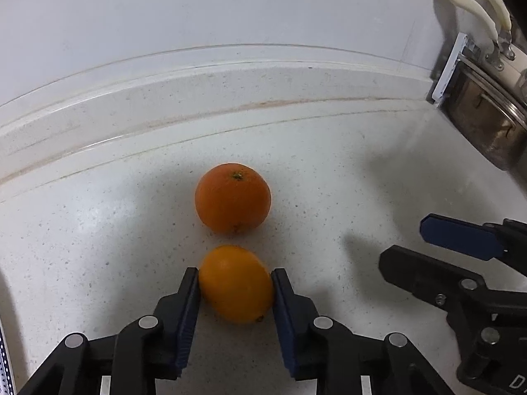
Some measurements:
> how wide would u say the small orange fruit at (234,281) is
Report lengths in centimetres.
3.6cm
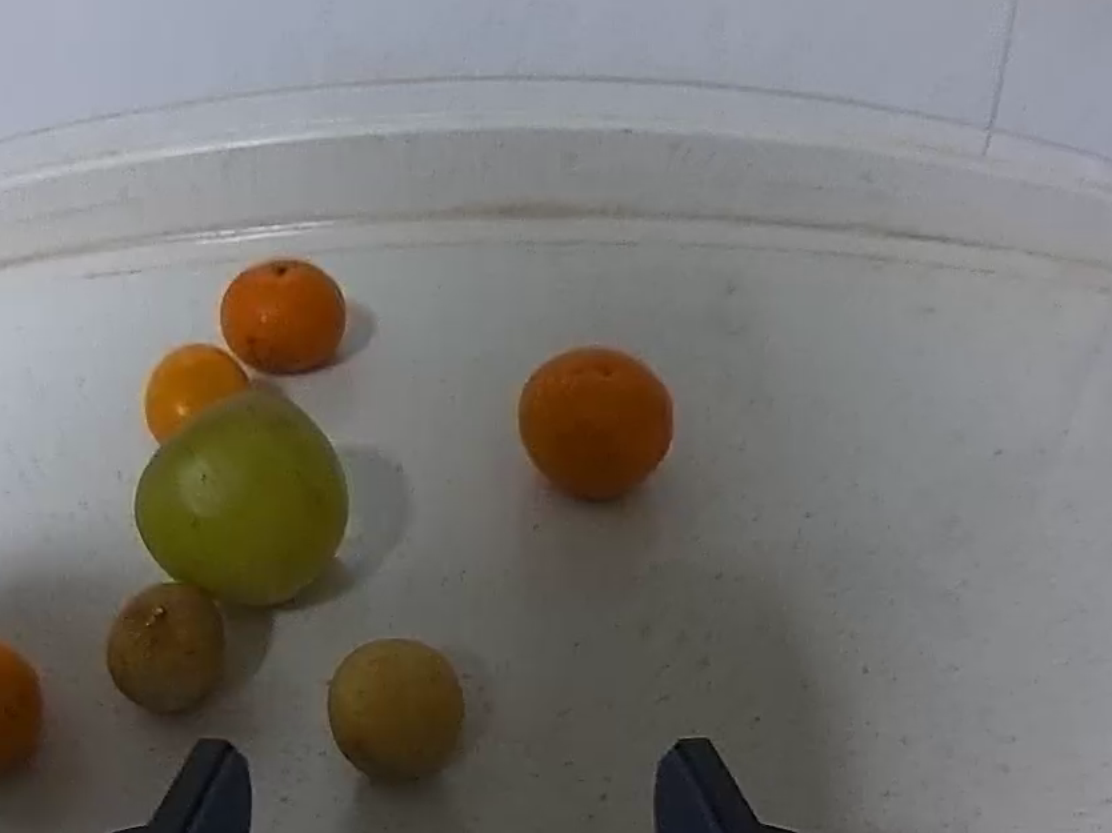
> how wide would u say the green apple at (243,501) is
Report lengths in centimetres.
4.7cm
